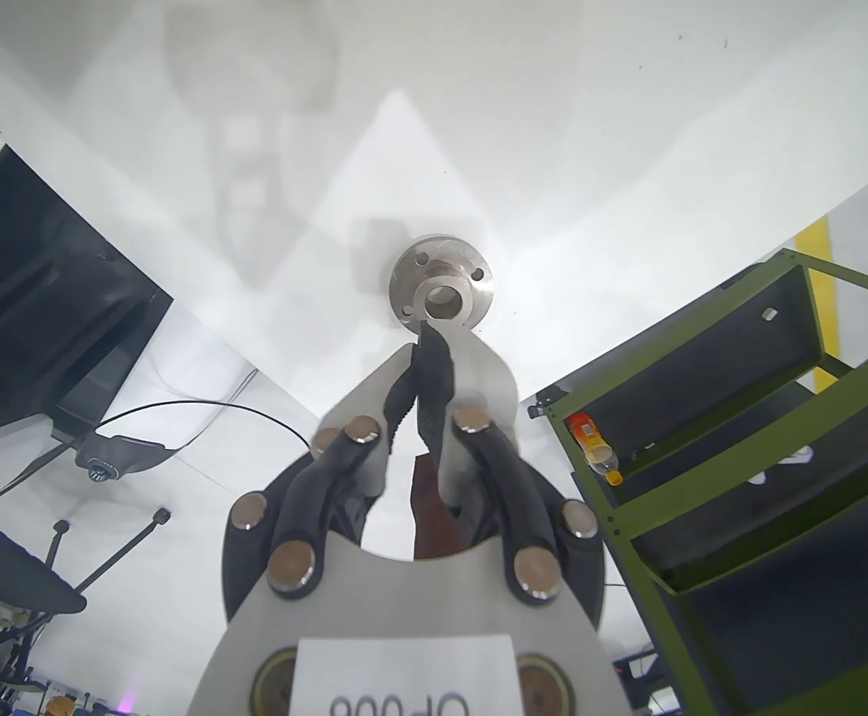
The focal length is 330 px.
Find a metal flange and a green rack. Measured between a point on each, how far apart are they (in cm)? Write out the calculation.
Metal flange: pixel (407, 278), depth ≈ 17.3 cm
Green rack: pixel (712, 441), depth ≈ 87.7 cm
Difference across the image ≈ 88.4 cm
Depth difference = 87.7 − 17.3 = 70.4 cm
Distance = √(difference across the image² + depth difference²) = √(88.4² + 70.4²) = 113.0 cm
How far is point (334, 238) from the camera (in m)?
0.17
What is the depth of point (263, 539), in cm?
6.6
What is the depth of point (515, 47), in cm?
13.1
